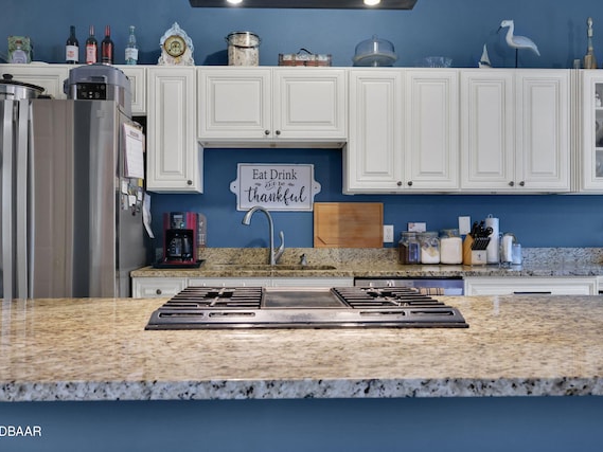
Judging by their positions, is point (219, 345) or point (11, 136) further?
point (11, 136)

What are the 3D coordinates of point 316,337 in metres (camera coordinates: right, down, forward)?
(0.03, 0.22, 0.99)

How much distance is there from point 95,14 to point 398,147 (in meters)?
2.31

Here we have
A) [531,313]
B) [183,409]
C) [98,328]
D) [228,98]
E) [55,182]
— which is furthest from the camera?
[228,98]

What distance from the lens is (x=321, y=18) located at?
3.59 metres

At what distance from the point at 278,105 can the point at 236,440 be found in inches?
102

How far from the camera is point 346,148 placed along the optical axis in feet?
10.8

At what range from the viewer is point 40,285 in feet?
8.39

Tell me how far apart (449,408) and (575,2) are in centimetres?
381

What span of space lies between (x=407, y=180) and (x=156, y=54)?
1.96 meters

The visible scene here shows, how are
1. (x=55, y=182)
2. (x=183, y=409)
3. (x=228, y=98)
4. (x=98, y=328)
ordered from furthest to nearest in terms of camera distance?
(x=228, y=98)
(x=55, y=182)
(x=98, y=328)
(x=183, y=409)

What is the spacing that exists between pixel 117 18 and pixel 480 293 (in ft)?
9.94

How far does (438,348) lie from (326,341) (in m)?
0.20

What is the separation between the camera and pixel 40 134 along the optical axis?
8.47 ft

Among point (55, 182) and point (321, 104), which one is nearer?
point (55, 182)

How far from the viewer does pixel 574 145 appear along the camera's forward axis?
10.8ft

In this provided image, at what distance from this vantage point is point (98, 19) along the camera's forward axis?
3516 millimetres

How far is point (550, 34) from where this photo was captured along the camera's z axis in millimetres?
3658

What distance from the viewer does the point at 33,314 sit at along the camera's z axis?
125 cm

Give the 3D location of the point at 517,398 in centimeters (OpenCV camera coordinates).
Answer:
(38, 30, 89)

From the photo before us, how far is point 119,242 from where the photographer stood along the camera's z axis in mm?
2665

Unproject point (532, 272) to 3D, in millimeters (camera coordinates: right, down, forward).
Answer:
(1331, 269, 2919)

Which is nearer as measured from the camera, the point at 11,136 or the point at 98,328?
the point at 98,328
